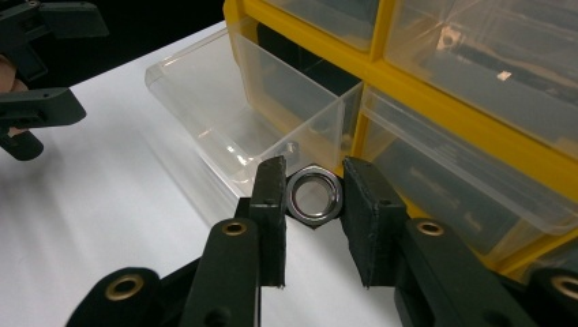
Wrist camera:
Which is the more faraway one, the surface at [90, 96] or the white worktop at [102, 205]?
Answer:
the surface at [90, 96]
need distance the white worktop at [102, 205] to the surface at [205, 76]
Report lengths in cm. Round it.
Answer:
14 centimeters
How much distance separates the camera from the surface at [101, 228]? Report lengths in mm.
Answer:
244 millimeters
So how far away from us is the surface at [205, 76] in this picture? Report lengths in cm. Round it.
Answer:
23 centimeters
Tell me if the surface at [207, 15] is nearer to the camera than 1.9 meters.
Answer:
yes
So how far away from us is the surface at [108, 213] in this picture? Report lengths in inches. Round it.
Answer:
10 inches
